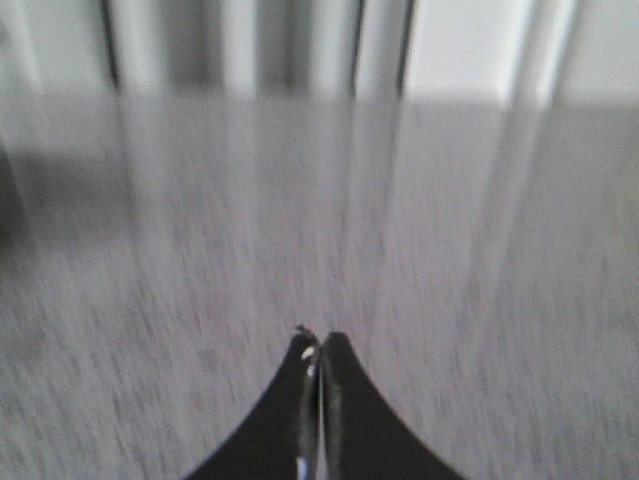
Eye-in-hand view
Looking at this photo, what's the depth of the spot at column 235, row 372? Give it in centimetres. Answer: That's 21.0 centimetres.
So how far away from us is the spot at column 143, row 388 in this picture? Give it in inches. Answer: Somewhere near 7.9 inches.
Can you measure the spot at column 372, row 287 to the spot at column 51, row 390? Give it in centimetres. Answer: roughly 14.9 centimetres
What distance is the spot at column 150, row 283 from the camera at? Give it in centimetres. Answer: That's 26.1 centimetres.
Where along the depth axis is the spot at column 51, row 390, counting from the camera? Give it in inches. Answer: Approximately 7.8 inches.
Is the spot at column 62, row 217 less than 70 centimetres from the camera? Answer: Yep.
